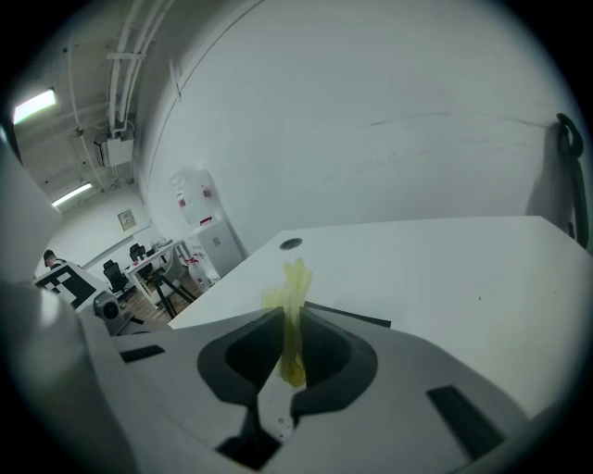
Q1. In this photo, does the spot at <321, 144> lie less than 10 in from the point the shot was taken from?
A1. nope

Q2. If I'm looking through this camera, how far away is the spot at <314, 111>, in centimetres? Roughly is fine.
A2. 47 cm

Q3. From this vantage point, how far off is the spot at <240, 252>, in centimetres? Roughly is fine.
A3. 119 cm

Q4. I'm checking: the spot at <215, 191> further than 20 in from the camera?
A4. yep

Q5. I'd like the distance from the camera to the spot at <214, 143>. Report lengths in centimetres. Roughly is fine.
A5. 79 cm

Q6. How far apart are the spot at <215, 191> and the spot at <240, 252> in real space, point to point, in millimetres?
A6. 558 mm

